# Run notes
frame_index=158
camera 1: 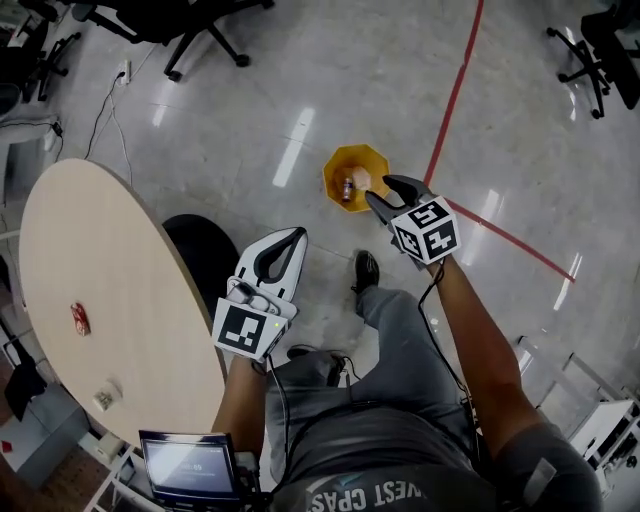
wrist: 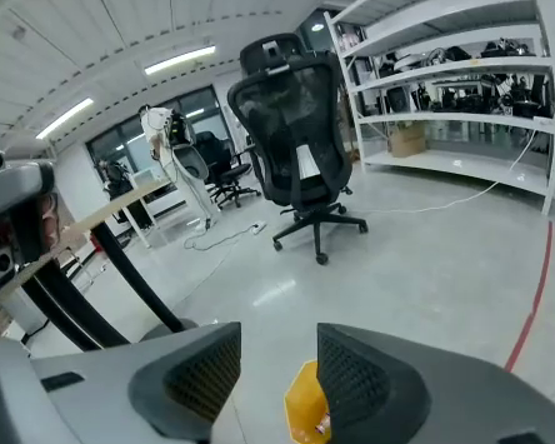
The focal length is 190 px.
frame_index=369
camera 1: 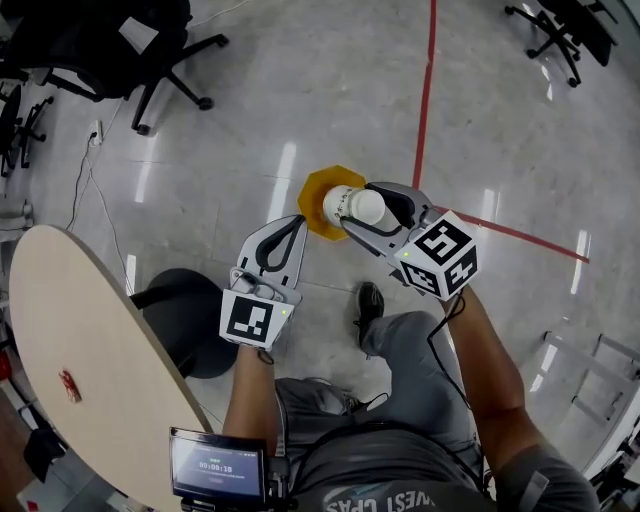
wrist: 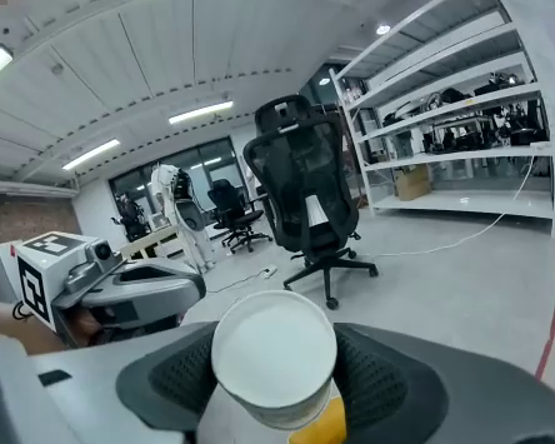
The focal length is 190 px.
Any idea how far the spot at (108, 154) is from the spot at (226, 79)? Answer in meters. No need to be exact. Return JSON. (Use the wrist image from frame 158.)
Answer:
{"value_m": 3.2}
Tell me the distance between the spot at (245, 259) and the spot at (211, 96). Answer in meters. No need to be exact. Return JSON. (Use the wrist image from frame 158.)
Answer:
{"value_m": 4.3}
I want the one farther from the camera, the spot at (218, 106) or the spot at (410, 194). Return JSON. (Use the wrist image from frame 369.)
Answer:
{"value": "spot at (218, 106)"}
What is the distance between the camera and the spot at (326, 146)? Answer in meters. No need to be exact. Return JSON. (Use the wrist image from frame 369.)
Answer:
{"value_m": 0.9}
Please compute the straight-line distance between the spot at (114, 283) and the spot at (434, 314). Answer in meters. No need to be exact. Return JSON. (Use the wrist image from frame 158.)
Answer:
{"value_m": 2.7}
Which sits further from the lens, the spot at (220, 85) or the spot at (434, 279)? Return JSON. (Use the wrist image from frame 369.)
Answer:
{"value": "spot at (220, 85)"}
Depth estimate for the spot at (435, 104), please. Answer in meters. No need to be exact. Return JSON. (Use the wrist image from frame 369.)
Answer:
{"value_m": 1.2}
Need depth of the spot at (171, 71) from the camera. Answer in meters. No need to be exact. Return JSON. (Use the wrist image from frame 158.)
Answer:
{"value_m": 3.0}
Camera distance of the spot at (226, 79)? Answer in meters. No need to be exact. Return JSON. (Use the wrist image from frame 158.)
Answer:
{"value_m": 3.7}
